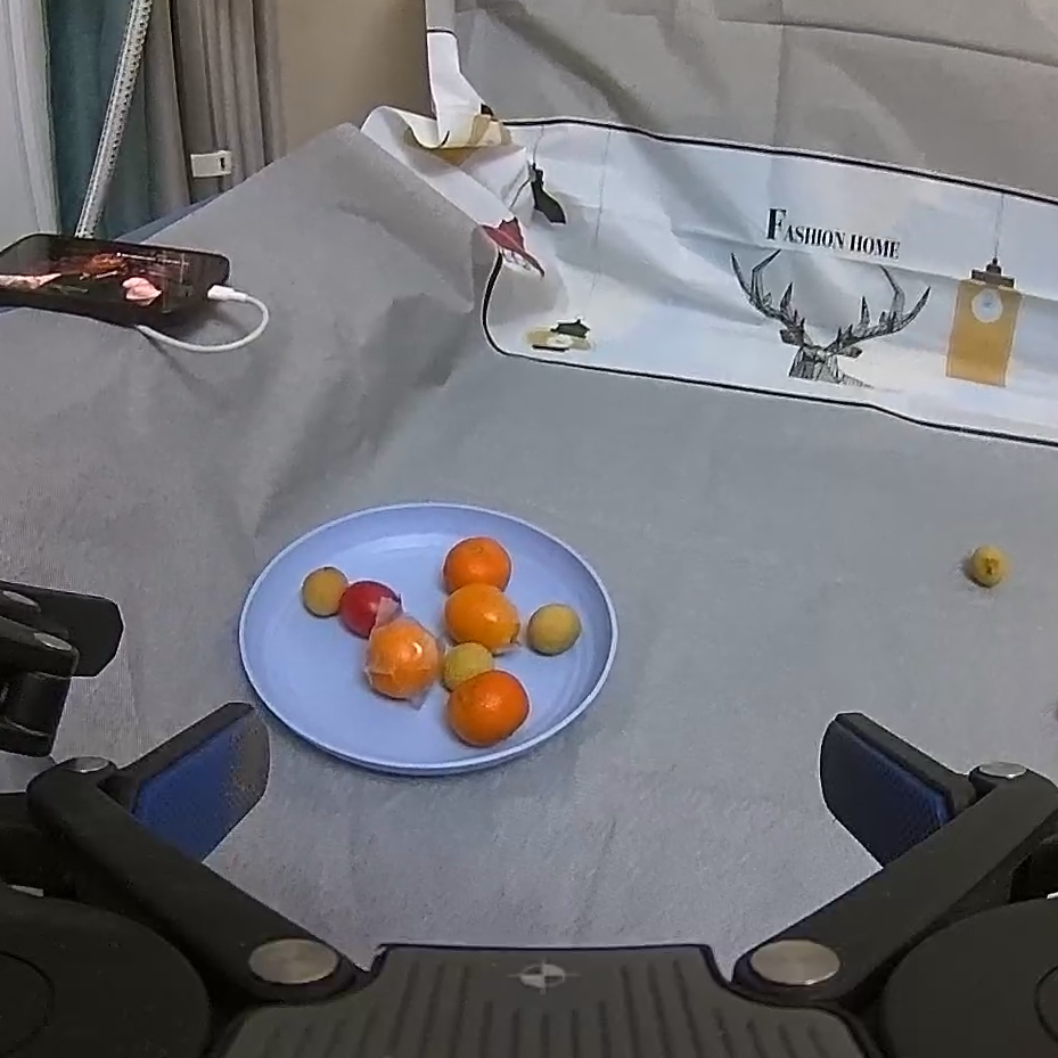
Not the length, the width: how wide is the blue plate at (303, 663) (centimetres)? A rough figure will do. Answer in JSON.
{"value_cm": 20}
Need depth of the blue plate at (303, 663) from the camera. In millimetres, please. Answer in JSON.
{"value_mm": 438}
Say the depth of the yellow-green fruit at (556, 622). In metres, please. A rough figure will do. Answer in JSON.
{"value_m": 0.46}
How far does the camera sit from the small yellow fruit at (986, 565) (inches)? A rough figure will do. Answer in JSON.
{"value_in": 20}
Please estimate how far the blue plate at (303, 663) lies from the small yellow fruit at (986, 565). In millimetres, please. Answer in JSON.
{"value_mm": 434}
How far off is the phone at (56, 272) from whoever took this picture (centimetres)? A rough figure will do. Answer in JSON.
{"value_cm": 44}
